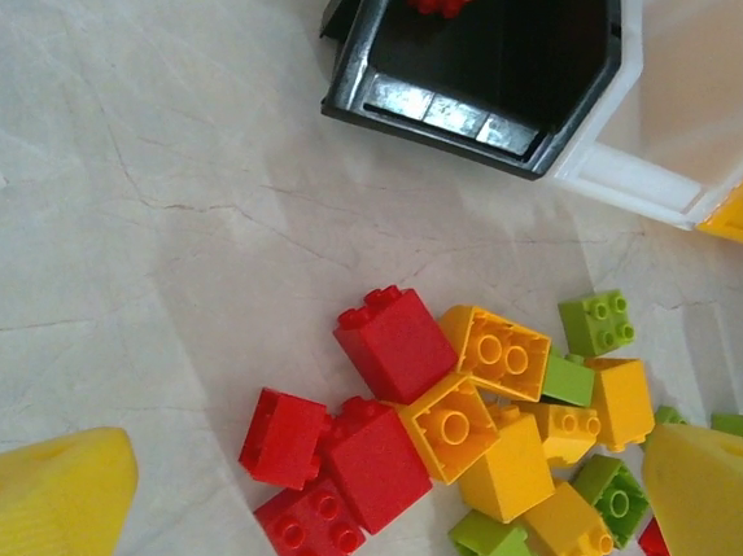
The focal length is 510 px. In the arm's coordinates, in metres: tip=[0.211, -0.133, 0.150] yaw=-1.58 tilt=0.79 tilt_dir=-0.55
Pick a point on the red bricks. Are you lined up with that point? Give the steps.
Red bricks: pixel (366, 447)
Where the gripper would land if lowered vertically: (236, 406)
Error right in the picture: about 0.044 m
Error up in the picture: about -0.015 m
Picture right, in the arm's axes = (cos(yaw), sin(yaw)) = (cos(-1.58), sin(-1.58)) = (-0.009, -1.000)
Picture up, in the arm's axes = (-sin(yaw), cos(yaw)) = (1.000, -0.009)
Move = error right * picture right + error up * picture up = 0.044 * (-0.009, -1.000) + (-0.015) * (1.000, -0.009) = (-0.015, -0.044) m
Target = tip + move = (0.211, -0.133) + (-0.015, -0.044) = (0.196, -0.177) m
Distance to move = sqrt((-0.015)^2 + (-0.044)^2) = 0.046 m
Lined up (within 0.02 m)? 0.046 >= 0.02, so no
